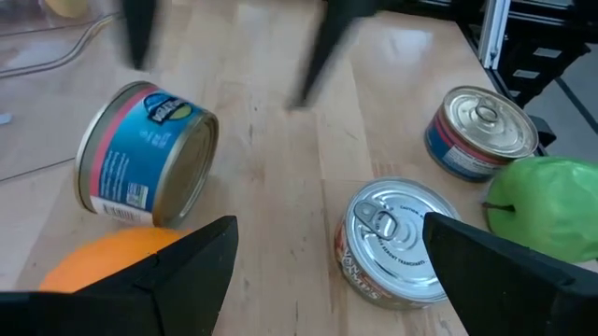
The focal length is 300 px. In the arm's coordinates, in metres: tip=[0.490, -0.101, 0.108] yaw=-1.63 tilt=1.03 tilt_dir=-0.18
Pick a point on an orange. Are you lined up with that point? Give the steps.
Orange: at (106, 256)
Spot straight below the gripper: (287, 302)
Gap right in the picture ≈ -0.087 m
Gap up in the picture ≈ -0.002 m
Picture right, in the arm's axes = (cos(yaw), sin(yaw)) = (cos(-1.63), sin(-1.63)) = (-0.059, -0.998)
Picture up, in the arm's axes = (-sin(yaw), cos(yaw)) = (0.998, -0.059)
Move = gap right · picture right + gap up · picture up = -0.087 · (-0.059, -0.998) + (-0.002) · (0.998, -0.059) = (0.003, 0.087) m
Goal = tip + move = (0.490, -0.101) + (0.003, 0.087) = (0.493, -0.014) m
Distance to move = √(0.003² + 0.087²) = 0.087 m
Lined up (within 0.02 m)? 0.087 ≥ 0.02, so no
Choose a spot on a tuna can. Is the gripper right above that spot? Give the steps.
Tuna can: at (380, 255)
Spot straight below the gripper: (287, 302)
Gap right in the picture ≈ 0.052 m
Gap up in the picture ≈ 0.022 m
Picture right, in the arm's axes = (cos(yaw), sin(yaw)) = (cos(-1.63), sin(-1.63)) = (-0.059, -0.998)
Picture up, in the arm's axes = (-sin(yaw), cos(yaw)) = (0.998, -0.059)
Move = gap right · picture right + gap up · picture up = 0.052 · (-0.059, -0.998) + 0.022 · (0.998, -0.059) = (0.019, -0.053) m
Goal = tip + move = (0.490, -0.101) + (0.019, -0.053) = (0.509, -0.154) m
Distance to move = √(0.019² + (-0.053)²) = 0.056 m
Lined up (within 0.02 m)? 0.056 ≥ 0.02, so no
